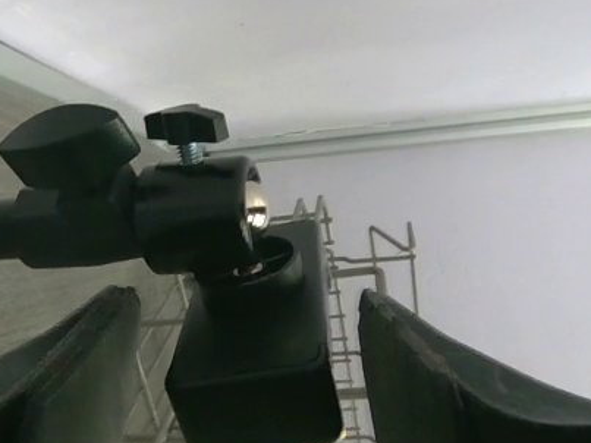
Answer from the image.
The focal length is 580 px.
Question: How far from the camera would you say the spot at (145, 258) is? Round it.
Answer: 0.13 metres

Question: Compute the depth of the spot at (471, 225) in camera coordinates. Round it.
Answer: 0.75 metres

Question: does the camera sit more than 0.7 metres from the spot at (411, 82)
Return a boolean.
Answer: false

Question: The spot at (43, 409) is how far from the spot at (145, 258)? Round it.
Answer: 0.06 metres

